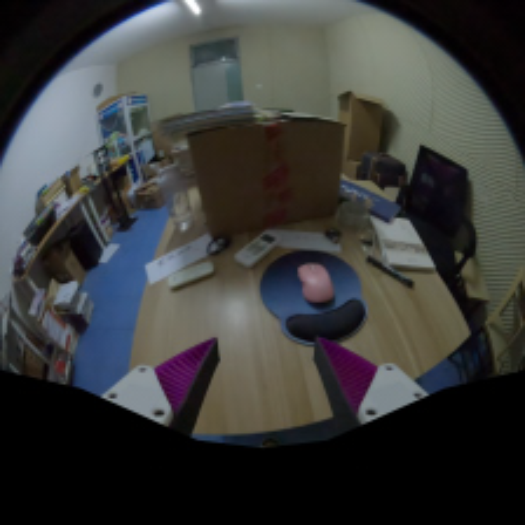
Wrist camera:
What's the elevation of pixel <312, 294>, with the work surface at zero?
About 0.027 m
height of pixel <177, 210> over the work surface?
About 0.073 m
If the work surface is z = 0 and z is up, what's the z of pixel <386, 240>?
About 0.015 m
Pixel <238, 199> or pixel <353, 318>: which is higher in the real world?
Pixel <238, 199>
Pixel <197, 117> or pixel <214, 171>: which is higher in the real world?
Pixel <197, 117>
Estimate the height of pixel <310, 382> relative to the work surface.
About 0.000 m
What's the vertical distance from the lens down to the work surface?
About 0.355 m
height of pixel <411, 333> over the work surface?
About 0.000 m
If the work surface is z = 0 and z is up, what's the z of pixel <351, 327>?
About 0.015 m
